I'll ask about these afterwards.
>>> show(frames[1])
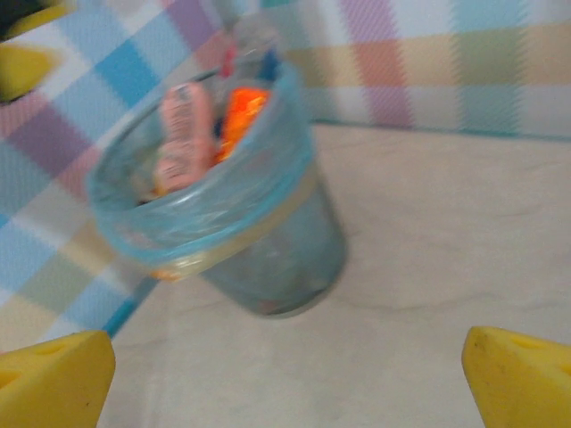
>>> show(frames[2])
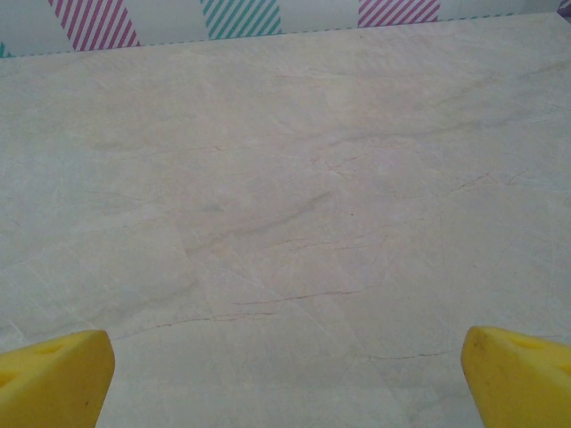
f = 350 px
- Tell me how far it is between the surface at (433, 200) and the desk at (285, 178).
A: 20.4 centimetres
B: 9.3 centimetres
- B
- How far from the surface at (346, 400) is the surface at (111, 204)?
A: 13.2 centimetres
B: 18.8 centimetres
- B
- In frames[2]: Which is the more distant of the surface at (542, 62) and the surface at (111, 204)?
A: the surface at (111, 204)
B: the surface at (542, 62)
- B
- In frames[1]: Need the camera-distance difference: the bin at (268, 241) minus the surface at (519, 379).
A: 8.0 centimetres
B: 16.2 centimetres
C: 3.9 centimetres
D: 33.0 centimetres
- D
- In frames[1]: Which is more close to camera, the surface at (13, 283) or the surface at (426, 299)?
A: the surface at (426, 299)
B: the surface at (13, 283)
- A
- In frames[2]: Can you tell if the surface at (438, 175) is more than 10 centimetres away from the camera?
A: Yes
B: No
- A
